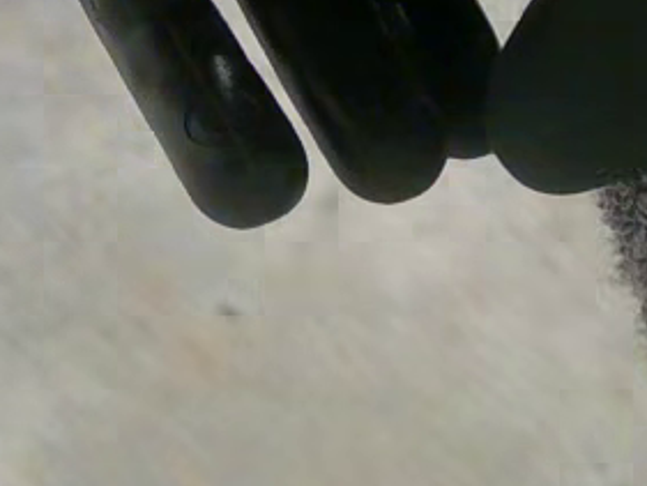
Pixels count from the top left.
For this image, determine the depth of the point at 3,300.
Answer:
698 mm
Tell me the distance from the camera to the point at 381,443.
Answer:
573 mm
the point at 627,413 further than 210 mm from cam
Answer:
yes
Does the camera see the point at 443,404 at a greater distance than the point at 37,263?
Answer:
no
Less than 200 mm from the camera: is that where the point at 443,353 is?
Answer:
no
